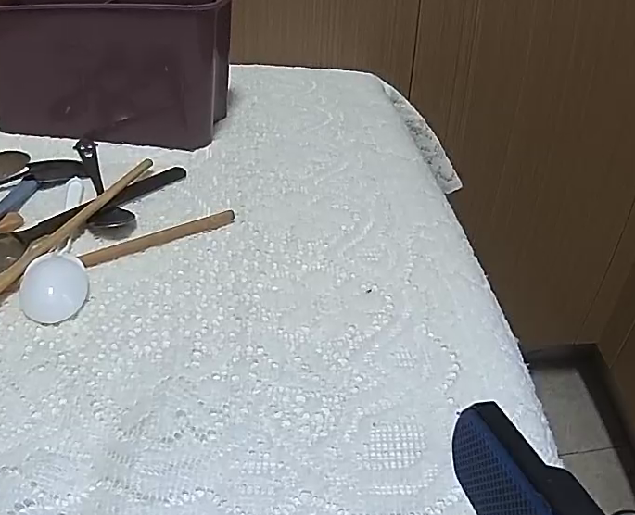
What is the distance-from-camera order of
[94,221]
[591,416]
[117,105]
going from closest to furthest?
[94,221]
[117,105]
[591,416]

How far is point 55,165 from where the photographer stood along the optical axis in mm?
347

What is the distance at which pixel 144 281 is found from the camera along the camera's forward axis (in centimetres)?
27.4

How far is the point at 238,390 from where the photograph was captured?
225mm

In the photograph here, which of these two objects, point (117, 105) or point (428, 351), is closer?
point (428, 351)

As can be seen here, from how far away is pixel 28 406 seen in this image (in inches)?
7.91

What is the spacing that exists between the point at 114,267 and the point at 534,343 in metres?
0.746

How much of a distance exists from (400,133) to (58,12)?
0.890 feet

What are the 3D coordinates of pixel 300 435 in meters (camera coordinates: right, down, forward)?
(-0.005, 0.068, 0.211)

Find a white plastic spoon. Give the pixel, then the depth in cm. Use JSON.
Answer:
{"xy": [55, 289], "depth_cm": 24.9}

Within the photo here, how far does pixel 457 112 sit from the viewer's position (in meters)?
0.617

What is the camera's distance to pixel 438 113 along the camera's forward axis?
0.616m

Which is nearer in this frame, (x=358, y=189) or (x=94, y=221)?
(x=94, y=221)

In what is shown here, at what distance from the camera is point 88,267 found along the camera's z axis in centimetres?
27.7

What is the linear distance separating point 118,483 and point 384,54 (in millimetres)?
508

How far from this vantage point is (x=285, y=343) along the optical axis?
250 mm

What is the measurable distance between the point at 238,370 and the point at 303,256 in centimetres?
8.8

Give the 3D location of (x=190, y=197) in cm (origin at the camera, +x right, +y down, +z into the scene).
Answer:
(-7.7, -3.6, 34.0)

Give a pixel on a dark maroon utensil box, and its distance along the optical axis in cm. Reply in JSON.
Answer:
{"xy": [110, 65], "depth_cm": 35.5}
